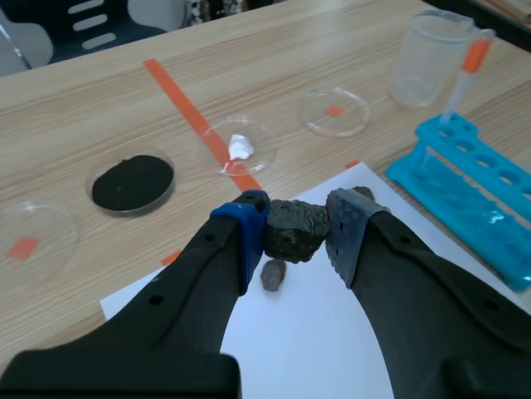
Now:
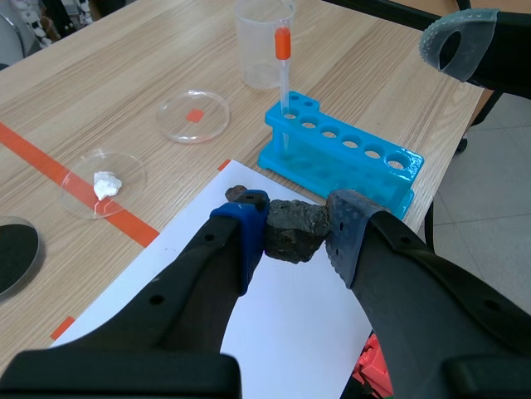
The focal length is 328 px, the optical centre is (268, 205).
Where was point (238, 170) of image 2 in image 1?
[364, 174]
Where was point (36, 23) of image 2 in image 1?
[195, 4]
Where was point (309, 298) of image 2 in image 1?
hidden
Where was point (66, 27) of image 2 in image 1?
[218, 12]
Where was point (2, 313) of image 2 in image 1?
[129, 227]
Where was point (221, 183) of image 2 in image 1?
[345, 180]
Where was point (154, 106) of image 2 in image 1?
[298, 92]
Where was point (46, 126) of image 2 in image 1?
[200, 84]
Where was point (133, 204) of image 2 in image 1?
[259, 172]
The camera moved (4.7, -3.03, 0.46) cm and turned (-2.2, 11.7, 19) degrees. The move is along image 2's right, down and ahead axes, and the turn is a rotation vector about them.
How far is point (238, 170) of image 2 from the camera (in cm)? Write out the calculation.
In image 1: (364, 174)
Lens distortion: small
Corrected for the turn = (364, 174) rotated by (2.2, -11.7, -19) degrees = (279, 145)
Shift in x = 279 − 238 = 41 px
Pixels from centre = 279 − 268 = 11 px
Depth = (focal length × move right − pixels from centre × move ahead) ÷ shift = (328 × 4.7 − 11 × 0.46) ÷ 41 = (1541.6 − 5.06) ÷ 41 = 1536.54 ÷ 41 = 37.5 cm
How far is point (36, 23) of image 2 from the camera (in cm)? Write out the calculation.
In image 1: (195, 4)
Lens distortion: small
Corrected for the turn = (195, 4) rotated by (2.2, -11.7, -19) degrees = (45, 17)
Shift in x = 45 − 36 = 9 px, too small to triangulate
Estimated depth ≈ 153.5 cm
